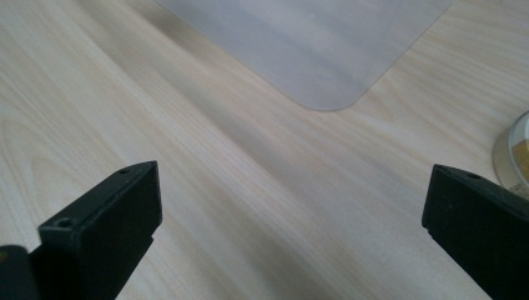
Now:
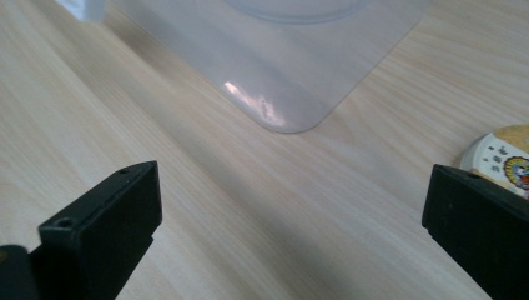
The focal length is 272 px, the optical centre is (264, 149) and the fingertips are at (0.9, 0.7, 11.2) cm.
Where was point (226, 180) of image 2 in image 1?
[264, 156]
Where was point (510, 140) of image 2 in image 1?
out of view
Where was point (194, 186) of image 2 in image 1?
[231, 162]
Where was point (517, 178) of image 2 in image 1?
out of view
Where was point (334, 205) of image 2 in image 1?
[376, 180]
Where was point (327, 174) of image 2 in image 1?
[367, 150]
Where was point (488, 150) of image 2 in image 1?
out of view
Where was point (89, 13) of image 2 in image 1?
out of view
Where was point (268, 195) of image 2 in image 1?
[308, 171]
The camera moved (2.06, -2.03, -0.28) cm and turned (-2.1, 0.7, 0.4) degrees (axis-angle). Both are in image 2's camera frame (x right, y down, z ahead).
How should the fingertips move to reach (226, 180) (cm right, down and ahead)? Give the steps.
Same point in image 1: (264, 156)
Lens distortion: small
With the camera's turn undone = (264, 156) rotated by (2.1, -0.7, -0.4) degrees = (261, 146)
Disparity in x = 261 - 226 = 35 px
Pixels from centre = 261 - 264 = -3 px
Depth = (focal length * move right - pixels from centre * move ahead) / disparity = (272 * 2.06 - (-3) * (-0.28)) / 35 = (560.32 - 0.84) / 35 = 559.48 / 35 = 16.0 cm
Right of the camera = (x - centre x) * depth / focal length = (226 - 264) * 16.0 / 272 = -2.2 cm
Down from the camera = (y - centre y) * depth / focal length = (180 - 149) * 16.0 / 272 = 1.8 cm
From the fingertips = (right, down, depth) - fingertips = (-2.2, 1.8, 16.0) - (0.9, 0.7, 11.2) = (-3.1, 1.1, 4.8) cm
Between the fingers? no
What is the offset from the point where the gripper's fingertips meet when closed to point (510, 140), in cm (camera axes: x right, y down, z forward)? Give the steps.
Same point in image 1: out of view, so can't triangulate
Depth by eye: about 14.2 cm
Right of the camera: about 13.0 cm
Down from the camera: about -0.5 cm
From the fingertips = (right, down, depth) - fingertips = (13.0, -0.5, 14.2) - (0.9, 0.7, 11.2) = (12.1, -1.2, 3.0) cm
Between the fingers? no
